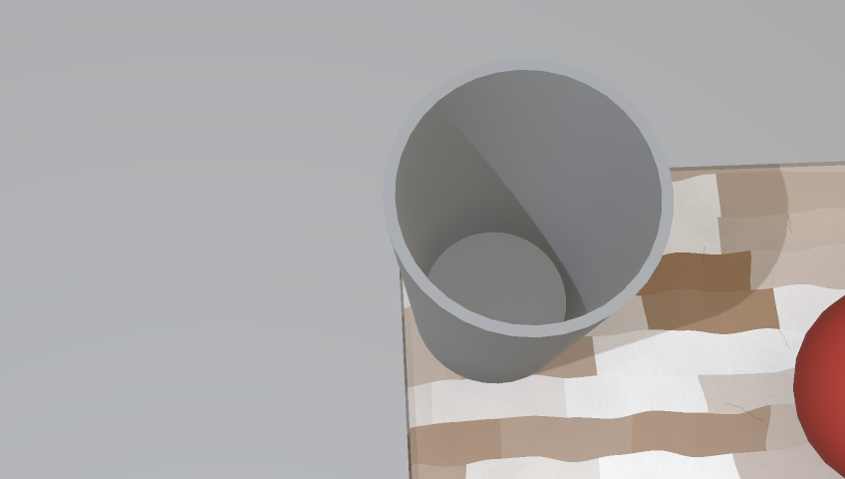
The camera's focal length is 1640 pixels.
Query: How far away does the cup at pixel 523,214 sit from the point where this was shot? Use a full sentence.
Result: Along the camera's viewing axis, the cup at pixel 523,214 is 50.4 centimeters out.
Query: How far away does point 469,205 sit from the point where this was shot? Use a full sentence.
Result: Along the camera's viewing axis, point 469,205 is 49.6 centimeters out.
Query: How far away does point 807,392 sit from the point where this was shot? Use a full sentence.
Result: Along the camera's viewing axis, point 807,392 is 47.6 centimeters out.
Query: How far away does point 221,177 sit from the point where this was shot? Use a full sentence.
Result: Along the camera's viewing axis, point 221,177 is 148.0 centimeters out.
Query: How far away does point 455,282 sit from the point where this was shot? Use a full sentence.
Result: Along the camera's viewing axis, point 455,282 is 51.6 centimeters out.
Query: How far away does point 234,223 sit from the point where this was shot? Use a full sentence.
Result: Along the camera's viewing axis, point 234,223 is 146.9 centimeters out.
